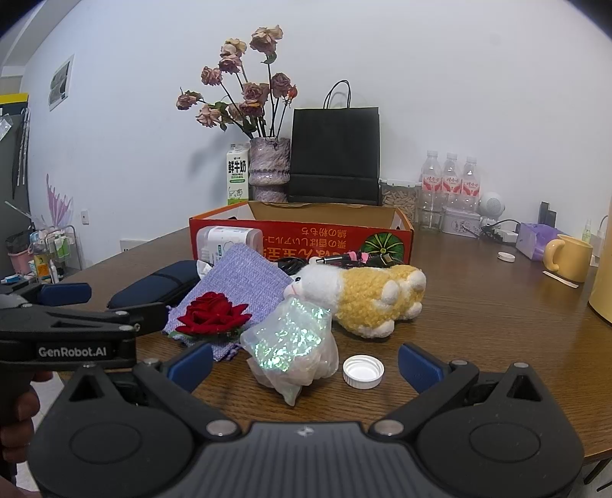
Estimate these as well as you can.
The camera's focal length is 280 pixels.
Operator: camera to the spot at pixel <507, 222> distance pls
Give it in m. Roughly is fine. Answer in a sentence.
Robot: The spot at pixel <507, 222> appears at a camera distance of 0.72m.
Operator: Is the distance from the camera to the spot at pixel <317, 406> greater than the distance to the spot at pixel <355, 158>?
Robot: No
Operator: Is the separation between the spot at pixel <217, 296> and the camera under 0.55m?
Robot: Yes
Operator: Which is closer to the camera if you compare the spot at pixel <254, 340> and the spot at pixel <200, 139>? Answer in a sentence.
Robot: Between the spot at pixel <254, 340> and the spot at pixel <200, 139>, the one more in the foreground is the spot at pixel <254, 340>.
